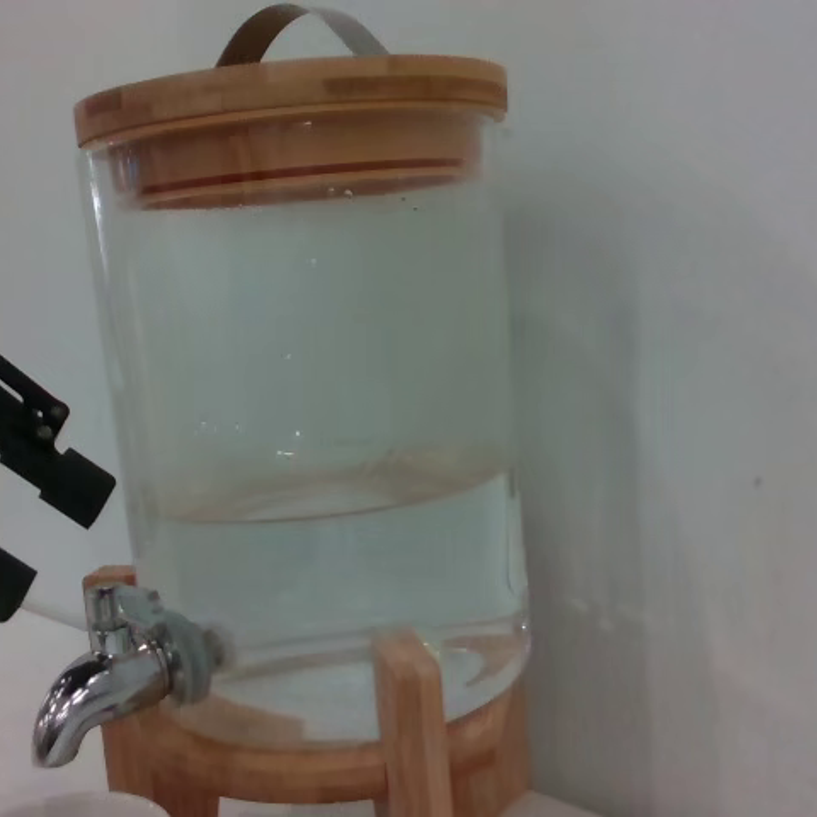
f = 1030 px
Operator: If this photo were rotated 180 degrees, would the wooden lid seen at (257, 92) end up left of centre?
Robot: no
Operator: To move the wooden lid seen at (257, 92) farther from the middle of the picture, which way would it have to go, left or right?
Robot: left
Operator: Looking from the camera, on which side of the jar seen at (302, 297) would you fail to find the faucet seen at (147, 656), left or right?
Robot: right
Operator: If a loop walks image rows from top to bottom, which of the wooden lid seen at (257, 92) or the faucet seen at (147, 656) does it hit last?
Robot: the faucet
